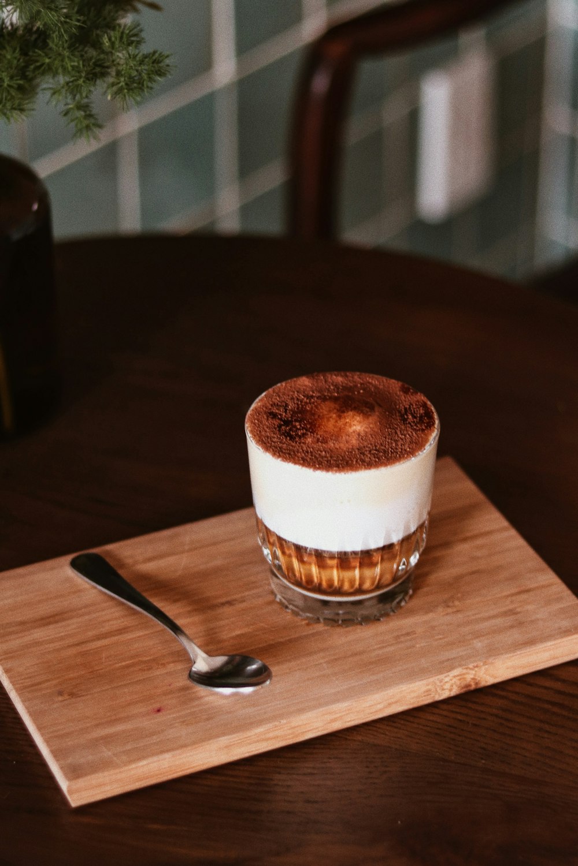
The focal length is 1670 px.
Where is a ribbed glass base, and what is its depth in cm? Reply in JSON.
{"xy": [341, 604], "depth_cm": 70.4}
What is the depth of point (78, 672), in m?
0.669
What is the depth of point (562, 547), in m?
0.753
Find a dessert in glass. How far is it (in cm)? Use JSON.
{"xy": [342, 492], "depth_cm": 65.6}
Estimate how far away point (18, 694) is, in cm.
65.8
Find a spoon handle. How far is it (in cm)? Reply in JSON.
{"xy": [128, 595], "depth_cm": 70.4}
